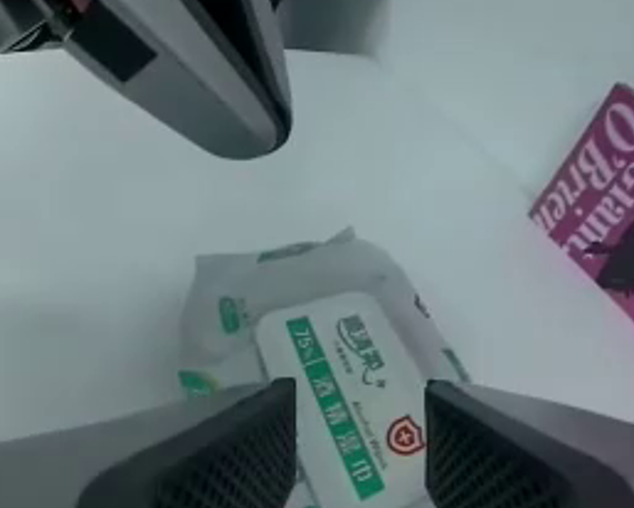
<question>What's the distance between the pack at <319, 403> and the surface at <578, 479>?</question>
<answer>11.8 cm</answer>
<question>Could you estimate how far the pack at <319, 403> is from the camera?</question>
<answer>15.4 cm</answer>
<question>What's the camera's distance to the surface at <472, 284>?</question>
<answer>29.3 cm</answer>
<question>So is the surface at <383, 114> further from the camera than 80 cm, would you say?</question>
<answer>No</answer>
